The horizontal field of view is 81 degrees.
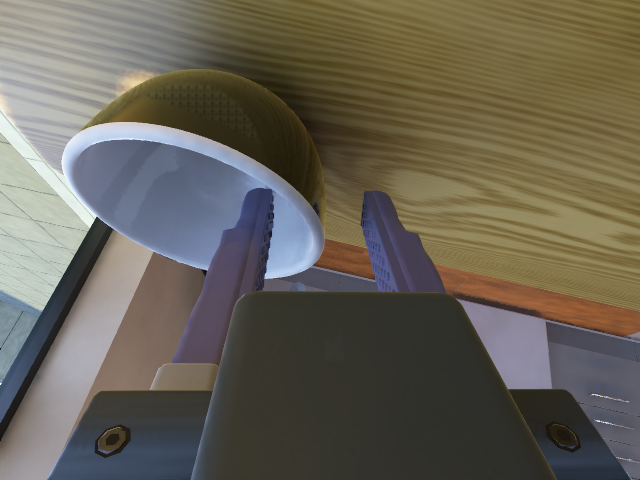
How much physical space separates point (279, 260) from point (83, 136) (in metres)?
0.099

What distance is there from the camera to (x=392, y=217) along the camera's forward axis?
0.467ft

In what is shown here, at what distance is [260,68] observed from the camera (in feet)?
0.511

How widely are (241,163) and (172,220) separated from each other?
98 millimetres

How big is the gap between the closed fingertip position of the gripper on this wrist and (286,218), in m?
0.031

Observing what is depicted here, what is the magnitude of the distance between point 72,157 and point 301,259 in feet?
0.314

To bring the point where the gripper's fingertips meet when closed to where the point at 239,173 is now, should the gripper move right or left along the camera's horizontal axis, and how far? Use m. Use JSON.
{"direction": "left", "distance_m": 0.043}

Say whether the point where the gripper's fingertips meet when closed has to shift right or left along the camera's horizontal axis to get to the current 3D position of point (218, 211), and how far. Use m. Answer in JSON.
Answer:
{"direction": "left", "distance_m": 0.055}

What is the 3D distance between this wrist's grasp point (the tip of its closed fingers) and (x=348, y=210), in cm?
7.0

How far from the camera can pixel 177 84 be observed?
125 millimetres

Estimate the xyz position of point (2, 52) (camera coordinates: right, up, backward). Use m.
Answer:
(-0.150, 0.088, -0.176)

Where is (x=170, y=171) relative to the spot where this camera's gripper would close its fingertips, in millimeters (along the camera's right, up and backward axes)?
(-76, 20, -23)

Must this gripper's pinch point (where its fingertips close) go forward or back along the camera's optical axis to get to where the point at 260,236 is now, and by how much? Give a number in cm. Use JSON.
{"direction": "back", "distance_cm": 4.1}

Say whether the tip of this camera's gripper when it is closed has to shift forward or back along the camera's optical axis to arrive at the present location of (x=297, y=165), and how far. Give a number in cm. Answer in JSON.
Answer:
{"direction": "back", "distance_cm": 3.8}

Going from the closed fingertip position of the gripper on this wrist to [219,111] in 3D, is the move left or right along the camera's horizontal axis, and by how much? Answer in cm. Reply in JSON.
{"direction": "left", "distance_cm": 3.1}

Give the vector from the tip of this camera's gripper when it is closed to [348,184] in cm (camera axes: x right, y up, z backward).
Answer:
(1.7, 1.7, -4.4)

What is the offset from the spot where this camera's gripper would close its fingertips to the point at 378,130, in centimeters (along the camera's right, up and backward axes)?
(2.8, 3.6, -0.5)

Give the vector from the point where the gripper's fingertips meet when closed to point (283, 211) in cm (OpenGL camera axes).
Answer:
(-1.8, 0.0, -2.8)

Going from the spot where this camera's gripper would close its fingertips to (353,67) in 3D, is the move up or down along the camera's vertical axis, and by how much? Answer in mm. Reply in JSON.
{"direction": "up", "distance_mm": 53}

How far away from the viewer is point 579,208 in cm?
19.2
